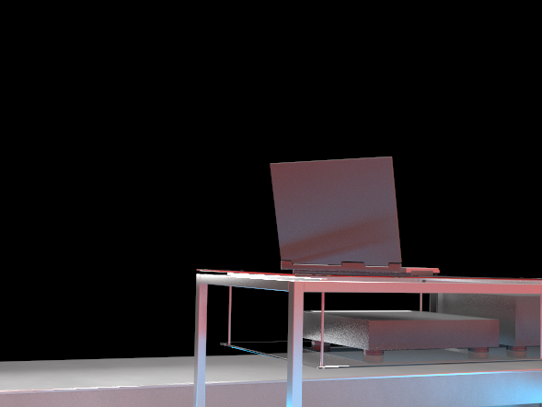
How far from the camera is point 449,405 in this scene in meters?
3.60

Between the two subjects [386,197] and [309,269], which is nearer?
[386,197]

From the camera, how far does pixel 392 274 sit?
6.93 ft

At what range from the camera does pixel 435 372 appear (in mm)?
3630

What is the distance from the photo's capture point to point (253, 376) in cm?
330

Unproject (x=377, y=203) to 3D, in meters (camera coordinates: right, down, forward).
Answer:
(0.26, 0.00, 2.03)

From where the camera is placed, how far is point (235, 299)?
4011mm

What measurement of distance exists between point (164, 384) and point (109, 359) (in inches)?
30.1

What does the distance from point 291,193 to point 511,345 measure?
0.79 m

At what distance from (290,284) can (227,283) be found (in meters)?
0.32

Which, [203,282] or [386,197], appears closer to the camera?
[386,197]

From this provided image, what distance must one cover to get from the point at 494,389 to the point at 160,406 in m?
1.59

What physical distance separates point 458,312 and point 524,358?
382mm

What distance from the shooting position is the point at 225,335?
3977 millimetres

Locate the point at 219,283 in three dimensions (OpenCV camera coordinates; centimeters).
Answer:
(-14, 21, 218)

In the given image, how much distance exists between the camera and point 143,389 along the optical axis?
2.93 meters

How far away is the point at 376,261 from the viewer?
2059mm

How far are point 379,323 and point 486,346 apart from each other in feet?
1.19

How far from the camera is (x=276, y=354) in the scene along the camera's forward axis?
2098 mm

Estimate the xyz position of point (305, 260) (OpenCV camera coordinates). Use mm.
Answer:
(91, 150, 2163)
